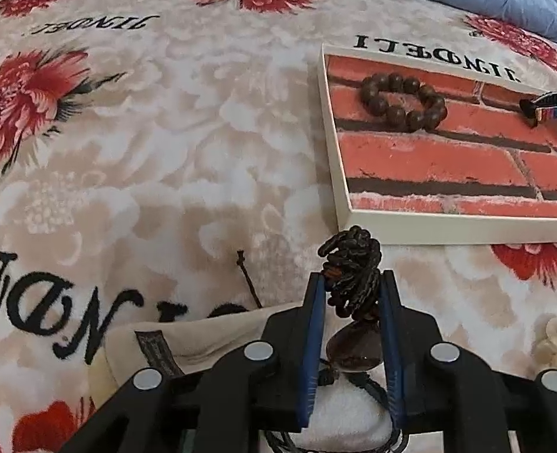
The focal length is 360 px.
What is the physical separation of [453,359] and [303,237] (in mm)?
176

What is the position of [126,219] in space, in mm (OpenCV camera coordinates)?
(-108, -3, 240)

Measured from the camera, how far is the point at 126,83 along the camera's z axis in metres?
0.347

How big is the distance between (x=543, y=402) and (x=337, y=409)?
136mm

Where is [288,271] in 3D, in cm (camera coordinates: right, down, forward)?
(0.6, 2.8, 22.6)

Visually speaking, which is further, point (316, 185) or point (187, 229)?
point (316, 185)

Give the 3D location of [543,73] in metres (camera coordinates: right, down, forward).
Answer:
(0.452, -0.266, 0.467)

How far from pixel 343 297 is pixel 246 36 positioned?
428 millimetres

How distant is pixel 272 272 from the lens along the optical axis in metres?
0.225

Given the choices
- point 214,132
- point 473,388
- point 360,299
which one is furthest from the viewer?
point 214,132

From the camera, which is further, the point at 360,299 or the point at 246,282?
the point at 246,282

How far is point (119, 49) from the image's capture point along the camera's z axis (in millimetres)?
401

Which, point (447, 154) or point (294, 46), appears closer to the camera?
point (447, 154)

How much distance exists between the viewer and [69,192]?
0.251 m

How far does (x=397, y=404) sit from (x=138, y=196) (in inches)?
9.18

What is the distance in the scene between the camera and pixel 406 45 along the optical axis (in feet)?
1.527

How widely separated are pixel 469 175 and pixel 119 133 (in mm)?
316

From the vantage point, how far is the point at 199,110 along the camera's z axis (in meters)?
0.321

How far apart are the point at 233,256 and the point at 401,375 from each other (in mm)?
167

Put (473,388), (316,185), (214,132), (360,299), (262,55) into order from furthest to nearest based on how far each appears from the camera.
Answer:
(262,55)
(214,132)
(316,185)
(360,299)
(473,388)

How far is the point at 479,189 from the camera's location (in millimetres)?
281

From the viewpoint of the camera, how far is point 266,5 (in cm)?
53.3

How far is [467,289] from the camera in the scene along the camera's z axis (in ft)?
0.731
